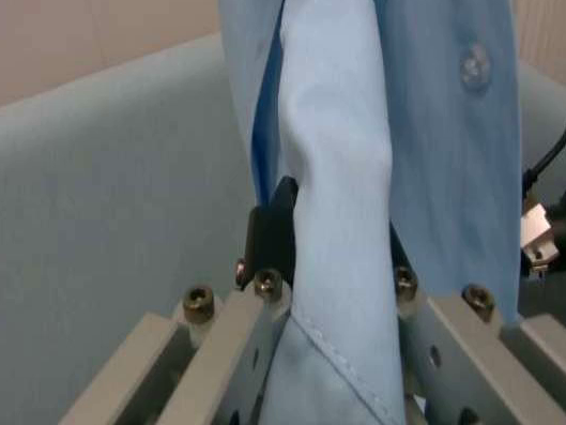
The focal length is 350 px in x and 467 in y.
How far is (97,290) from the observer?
22.04 inches

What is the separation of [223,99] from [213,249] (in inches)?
8.42

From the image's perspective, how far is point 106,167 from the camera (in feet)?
1.74

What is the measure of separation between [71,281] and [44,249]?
0.174ft

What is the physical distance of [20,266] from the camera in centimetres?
48.8

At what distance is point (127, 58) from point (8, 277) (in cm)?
31.1

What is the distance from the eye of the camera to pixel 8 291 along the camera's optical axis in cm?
47.8

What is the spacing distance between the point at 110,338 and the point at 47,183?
21.3cm

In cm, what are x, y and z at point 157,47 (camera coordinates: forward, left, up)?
(60.8, 22.3, 22.0)

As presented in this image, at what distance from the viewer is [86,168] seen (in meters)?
0.52

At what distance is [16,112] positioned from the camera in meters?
0.48

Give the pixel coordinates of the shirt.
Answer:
[339,192]

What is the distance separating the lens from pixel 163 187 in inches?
23.12

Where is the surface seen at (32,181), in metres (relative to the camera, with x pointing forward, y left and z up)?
(0.485, 0.357, 0.033)

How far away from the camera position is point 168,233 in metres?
0.61
